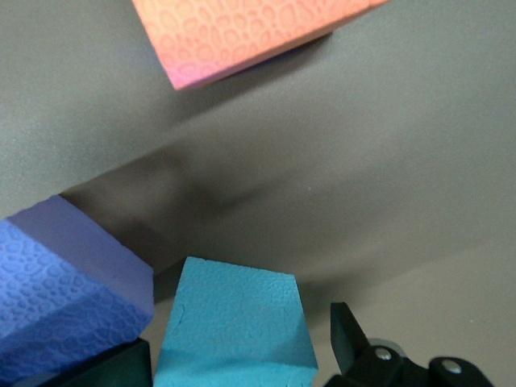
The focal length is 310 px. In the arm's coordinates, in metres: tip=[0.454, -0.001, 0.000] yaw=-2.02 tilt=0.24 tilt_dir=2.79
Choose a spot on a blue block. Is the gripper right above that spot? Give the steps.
Blue block: at (237, 330)
Spot straight below the gripper: (239, 299)
Offset right in the picture ~ 0.001 m
Offset up in the picture ~ 0.019 m, ignoring height (the point only appears below the landing spot because of the viewpoint)
Picture right, in the arm's axes = (cos(yaw), sin(yaw)) = (cos(-2.02), sin(-2.02)) = (-0.434, -0.901)
Picture up, in the arm's axes = (-sin(yaw), cos(yaw)) = (0.901, -0.434)
Move = offset right * picture right + offset up * picture up = 0.001 * (-0.434, -0.901) + 0.019 * (0.901, -0.434) = (0.017, -0.009) m
Target = tip + move = (0.454, -0.001) + (0.017, -0.009) = (0.471, -0.010) m
Distance to move = sqrt(0.017**2 + (-0.009)**2) = 0.019 m
Lined up (within 0.02 m)? 0.019 < 0.02, so yes
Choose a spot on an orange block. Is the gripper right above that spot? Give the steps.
Orange block: at (205, 40)
Spot straight below the gripper: (239, 299)
Offset right in the picture ~ -0.003 m
Offset up in the picture ~ 0.122 m
Picture right, in the arm's axes = (cos(yaw), sin(yaw)) = (cos(-2.02), sin(-2.02)) = (-0.434, -0.901)
Picture up, in the arm's axes = (-sin(yaw), cos(yaw)) = (0.901, -0.434)
Move = offset right * picture right + offset up * picture up = -0.003 * (-0.434, -0.901) + 0.122 * (0.901, -0.434) = (0.111, -0.050) m
Target = tip + move = (0.454, -0.001) + (0.111, -0.050) = (0.565, -0.051) m
Distance to move = sqrt(0.111**2 + (-0.050)**2) = 0.122 m
Lined up (within 0.02 m)? 0.122 >= 0.02, so no
